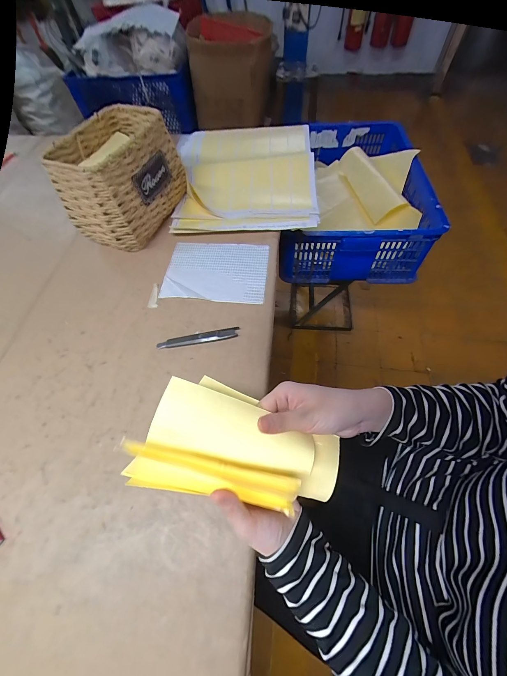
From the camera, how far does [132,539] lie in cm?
33.4

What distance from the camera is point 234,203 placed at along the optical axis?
68.1 centimetres

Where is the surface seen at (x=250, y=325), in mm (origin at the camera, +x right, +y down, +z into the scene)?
(-6, -21, 486)

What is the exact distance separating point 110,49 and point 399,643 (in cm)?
229.9

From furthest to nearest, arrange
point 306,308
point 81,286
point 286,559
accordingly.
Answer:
point 306,308 → point 81,286 → point 286,559

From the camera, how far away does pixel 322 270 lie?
32.33 inches

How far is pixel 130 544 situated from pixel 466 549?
370 millimetres

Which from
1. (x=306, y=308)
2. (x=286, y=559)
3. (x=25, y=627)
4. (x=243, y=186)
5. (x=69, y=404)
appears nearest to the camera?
(x=286, y=559)

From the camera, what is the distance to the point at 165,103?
1.68m

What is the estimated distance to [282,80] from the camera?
184.5cm

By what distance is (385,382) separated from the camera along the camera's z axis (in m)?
1.21

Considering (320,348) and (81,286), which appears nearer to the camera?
(81,286)

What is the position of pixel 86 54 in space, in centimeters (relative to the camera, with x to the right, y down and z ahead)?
(-90.8, -154.5, 149.4)

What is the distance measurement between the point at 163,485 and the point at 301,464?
13.2cm

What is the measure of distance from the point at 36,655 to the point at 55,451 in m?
0.21

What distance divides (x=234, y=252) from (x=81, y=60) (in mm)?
1892

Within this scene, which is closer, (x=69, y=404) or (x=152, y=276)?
(x=69, y=404)

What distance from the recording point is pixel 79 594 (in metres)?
0.32

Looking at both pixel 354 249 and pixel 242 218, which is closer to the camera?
pixel 242 218

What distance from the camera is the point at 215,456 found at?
0.26 metres

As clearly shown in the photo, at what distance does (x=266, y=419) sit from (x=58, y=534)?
1.035ft

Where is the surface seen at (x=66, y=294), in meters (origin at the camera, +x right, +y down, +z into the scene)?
(-0.362, -0.084, 0.532)

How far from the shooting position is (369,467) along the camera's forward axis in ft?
1.54
